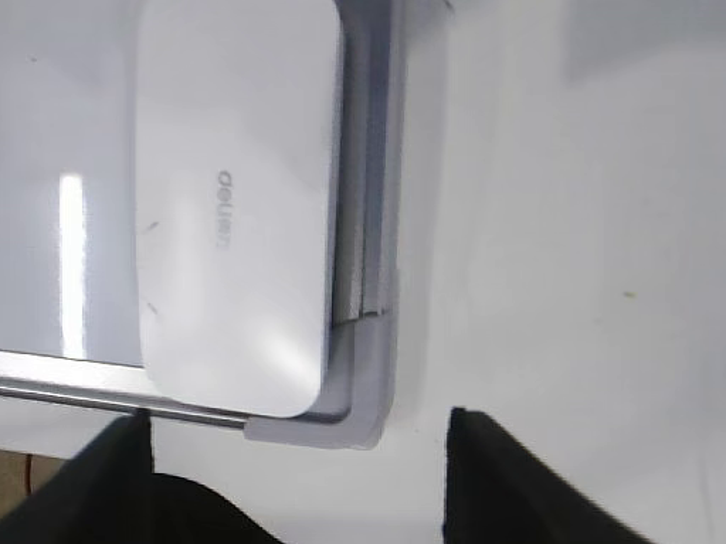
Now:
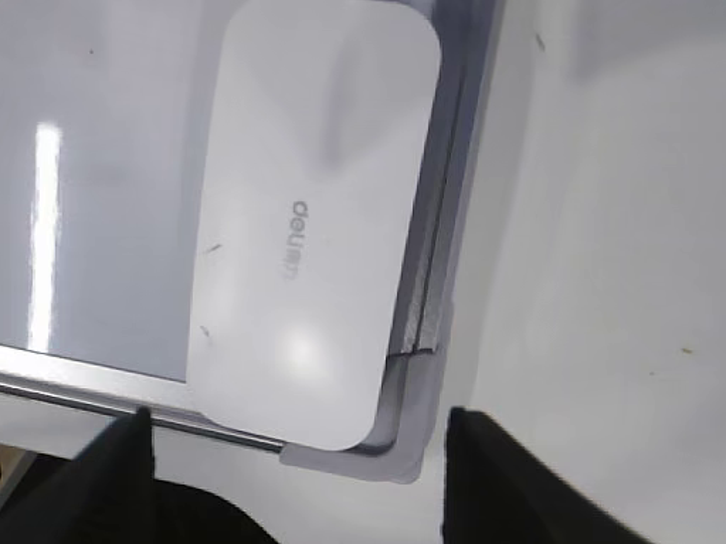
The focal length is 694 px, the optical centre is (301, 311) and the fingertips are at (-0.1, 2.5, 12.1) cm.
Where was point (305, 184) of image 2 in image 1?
[225, 154]
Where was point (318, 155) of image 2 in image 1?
[234, 125]
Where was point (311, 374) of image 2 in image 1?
[257, 345]
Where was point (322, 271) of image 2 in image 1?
[252, 238]
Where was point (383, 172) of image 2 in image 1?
[296, 134]
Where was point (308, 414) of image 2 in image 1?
[257, 382]
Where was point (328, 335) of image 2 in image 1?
[267, 303]
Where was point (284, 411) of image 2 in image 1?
[236, 382]
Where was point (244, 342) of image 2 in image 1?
[190, 316]
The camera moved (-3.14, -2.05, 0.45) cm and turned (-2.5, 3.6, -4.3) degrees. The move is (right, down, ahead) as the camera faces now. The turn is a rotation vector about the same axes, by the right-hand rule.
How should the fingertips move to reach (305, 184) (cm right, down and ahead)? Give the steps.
In image 1: (225, 154)
Lens distortion: small
With the camera's turn undone = (225, 154) rotated by (2.5, -3.6, 4.3) degrees = (193, 113)
Parallax in x = 193 - 305 = -112 px
Pixels from centre = 193 - 301 = -108 px
Depth = (focal length * move right - pixels from centre * move ahead) / parallax = (694 * (-3.14) - (-108) * 0.45) / (-112) = (-2179.16 - (-48.6)) / (-112) = -2130.56 / (-112) = 19.0 cm
Right of the camera = (x - centre x) * depth / focal length = (305 - 301) * 19.0 / 694 = 0.1 cm
Down from the camera = (y - centre y) * depth / focal length = (184 - 311) * 19.0 / 694 = -3.5 cm
From the fingertips = (right, down, depth) - fingertips = (0.1, -3.5, 19.0) - (-0.1, 2.5, 12.1) = (0.2, -6.0, 6.9) cm
Would the fingertips close on that exact spot? no
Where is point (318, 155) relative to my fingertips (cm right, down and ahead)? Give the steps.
In image 1: (234, 125)
Lens distortion: small
With the camera's turn undone = (234, 125) rotated by (2.5, -3.6, 4.3) degrees = (204, 84)
Parallax in x = 204 - 318 = -114 px
Pixels from centre = 204 - 301 = -97 px
Depth = (focal length * move right - pixels from centre * move ahead) / parallax = (694 * (-3.14) - (-97) * 0.45) / (-114) = (-2179.16 - (-43.65)) / (-114) = -2135.51 / (-114) = 18.7 cm
Right of the camera = (x - centre x) * depth / focal length = (318 - 301) * 18.7 / 694 = 0.5 cm
Down from the camera = (y - centre y) * depth / focal length = (155 - 311) * 18.7 / 694 = -4.2 cm
From the fingertips = (right, down, depth) - fingertips = (0.5, -4.2, 18.7) - (-0.1, 2.5, 12.1) = (0.6, -6.7, 6.6) cm
Would the fingertips close on that exact spot? no
